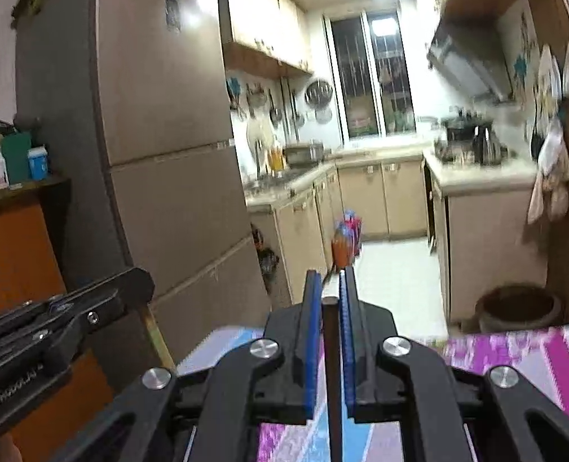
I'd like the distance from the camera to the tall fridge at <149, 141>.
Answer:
85.6 centimetres
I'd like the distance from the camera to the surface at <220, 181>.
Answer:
115.7 centimetres
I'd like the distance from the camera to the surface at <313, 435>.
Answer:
41.2 centimetres
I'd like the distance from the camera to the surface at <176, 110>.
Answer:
94.9 centimetres
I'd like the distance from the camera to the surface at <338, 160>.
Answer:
307.5 centimetres
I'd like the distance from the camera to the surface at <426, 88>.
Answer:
298.3 centimetres
